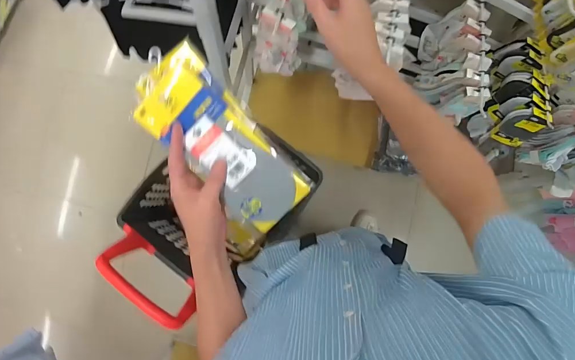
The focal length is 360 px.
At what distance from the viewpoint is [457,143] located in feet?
1.252

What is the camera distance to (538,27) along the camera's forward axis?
1.659ft

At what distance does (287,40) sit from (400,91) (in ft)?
0.852

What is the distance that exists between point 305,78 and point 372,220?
2.203ft

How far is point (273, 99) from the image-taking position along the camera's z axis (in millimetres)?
1483

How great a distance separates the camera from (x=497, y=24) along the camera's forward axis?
776 millimetres

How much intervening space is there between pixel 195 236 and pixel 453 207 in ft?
1.069

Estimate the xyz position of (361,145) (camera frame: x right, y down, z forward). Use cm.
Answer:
(31.1, -14.2, 145.5)

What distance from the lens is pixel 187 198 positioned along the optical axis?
0.413 m

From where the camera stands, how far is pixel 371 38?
372 mm

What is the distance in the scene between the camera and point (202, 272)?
43.4 cm

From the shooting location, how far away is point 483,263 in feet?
1.035

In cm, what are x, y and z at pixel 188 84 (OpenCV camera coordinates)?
(-12.2, -11.8, 41.7)

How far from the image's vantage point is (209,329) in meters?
0.431

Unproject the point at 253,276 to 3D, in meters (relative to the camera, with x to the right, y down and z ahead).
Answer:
(-0.060, 0.178, 0.634)
